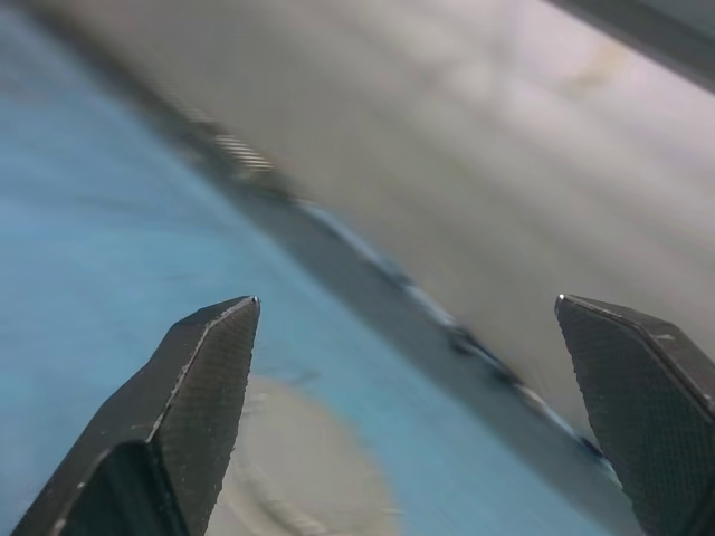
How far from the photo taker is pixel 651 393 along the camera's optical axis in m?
0.071

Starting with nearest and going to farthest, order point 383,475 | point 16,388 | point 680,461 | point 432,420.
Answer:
point 680,461 < point 16,388 < point 383,475 < point 432,420

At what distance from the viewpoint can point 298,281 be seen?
1.554 feet

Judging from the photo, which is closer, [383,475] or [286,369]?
[383,475]

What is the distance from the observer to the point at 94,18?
785mm

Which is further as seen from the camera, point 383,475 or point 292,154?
point 292,154

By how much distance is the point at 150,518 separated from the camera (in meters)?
0.061

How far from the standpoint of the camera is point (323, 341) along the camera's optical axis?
372 mm

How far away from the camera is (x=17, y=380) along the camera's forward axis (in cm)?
16.5

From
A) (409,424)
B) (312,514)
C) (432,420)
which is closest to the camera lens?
(312,514)

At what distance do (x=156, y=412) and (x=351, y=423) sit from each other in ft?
0.789

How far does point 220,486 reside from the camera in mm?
81

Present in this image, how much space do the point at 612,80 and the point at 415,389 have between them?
1.565 feet

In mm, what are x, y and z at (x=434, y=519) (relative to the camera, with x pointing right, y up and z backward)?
(42, -141, -250)

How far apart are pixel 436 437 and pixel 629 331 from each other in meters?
0.296

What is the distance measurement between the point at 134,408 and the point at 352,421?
0.243 m

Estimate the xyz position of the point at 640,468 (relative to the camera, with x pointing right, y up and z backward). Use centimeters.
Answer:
(4.7, -3.3, -7.4)

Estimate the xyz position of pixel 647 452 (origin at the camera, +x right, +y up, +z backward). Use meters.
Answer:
(0.047, -0.030, -0.072)

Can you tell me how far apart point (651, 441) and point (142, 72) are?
949 mm

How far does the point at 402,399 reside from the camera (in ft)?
1.210

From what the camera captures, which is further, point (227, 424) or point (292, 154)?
point (292, 154)

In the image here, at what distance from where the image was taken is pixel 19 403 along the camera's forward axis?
0.158 metres

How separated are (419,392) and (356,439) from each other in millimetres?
142
